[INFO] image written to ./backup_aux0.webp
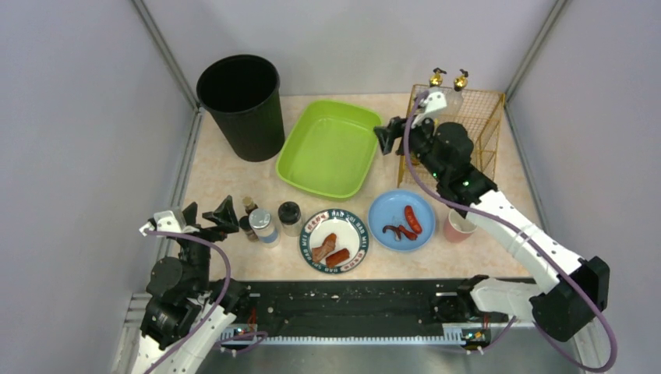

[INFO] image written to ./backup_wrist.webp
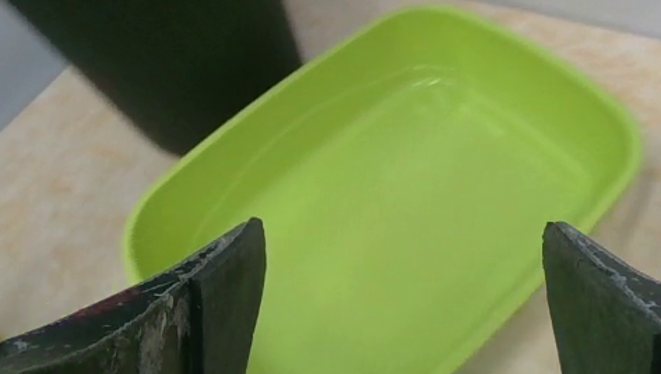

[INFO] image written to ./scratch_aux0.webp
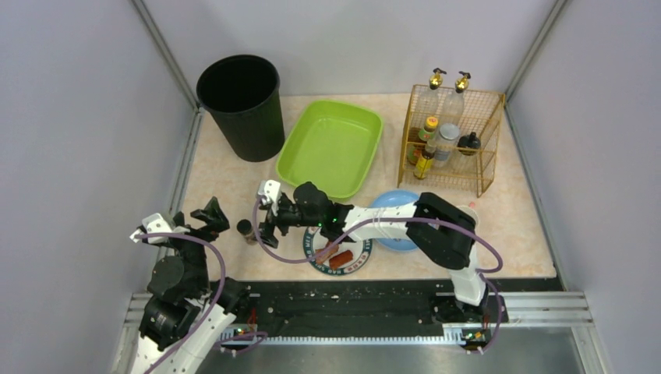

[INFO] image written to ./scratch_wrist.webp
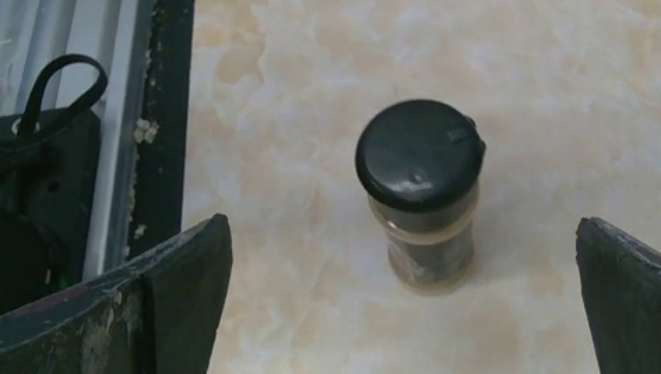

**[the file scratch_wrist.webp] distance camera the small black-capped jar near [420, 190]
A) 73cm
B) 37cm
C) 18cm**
C

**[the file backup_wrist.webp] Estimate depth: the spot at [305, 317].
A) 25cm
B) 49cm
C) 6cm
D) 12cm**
B

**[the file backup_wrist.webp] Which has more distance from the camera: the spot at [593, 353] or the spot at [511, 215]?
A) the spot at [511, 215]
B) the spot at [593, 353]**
A

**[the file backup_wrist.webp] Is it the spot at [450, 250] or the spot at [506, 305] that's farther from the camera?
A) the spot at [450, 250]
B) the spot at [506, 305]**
A

